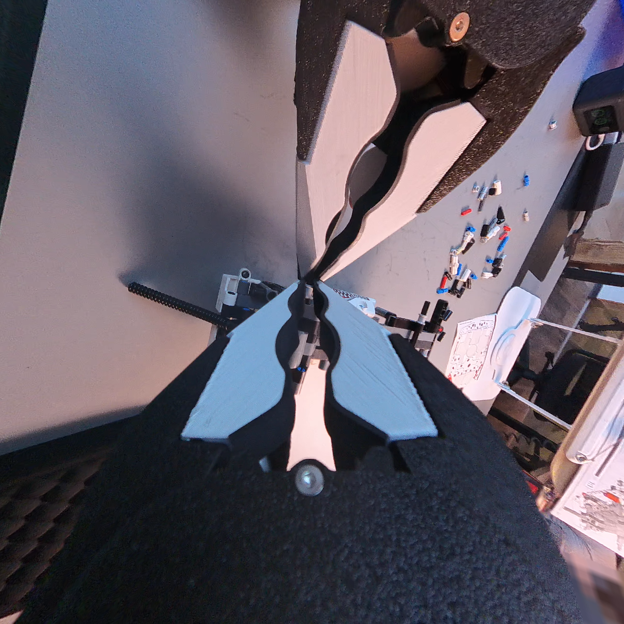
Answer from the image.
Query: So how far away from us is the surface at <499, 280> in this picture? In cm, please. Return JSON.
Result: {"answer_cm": 42.3}
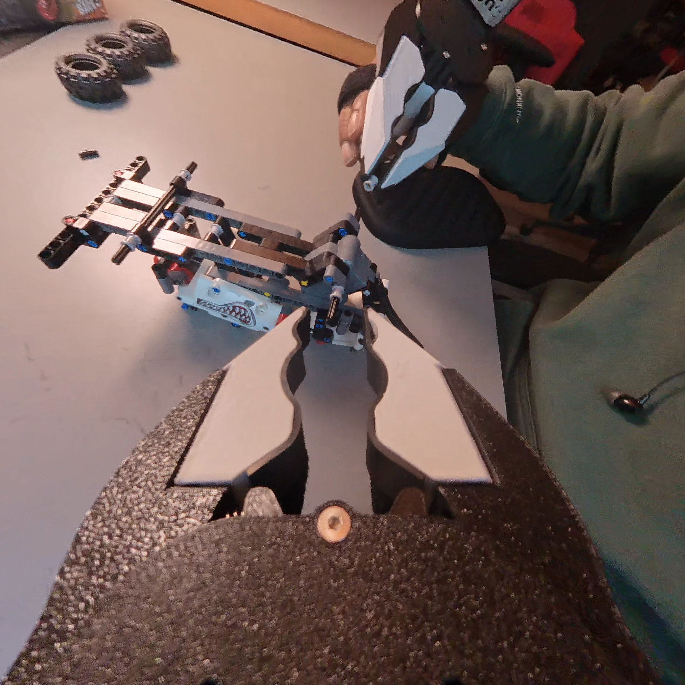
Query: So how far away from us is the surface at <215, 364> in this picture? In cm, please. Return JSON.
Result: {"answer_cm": 21.4}
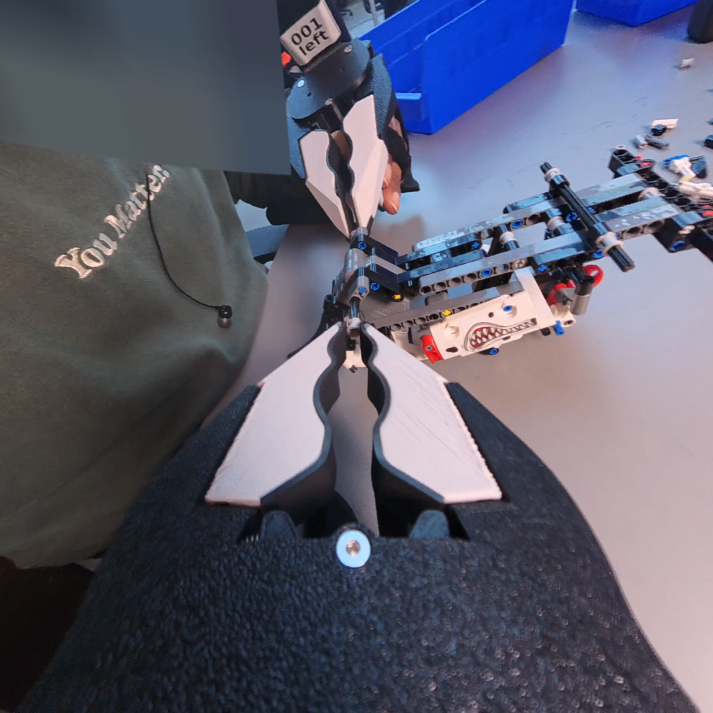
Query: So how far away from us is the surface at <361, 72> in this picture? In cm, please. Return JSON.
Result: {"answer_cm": 21.5}
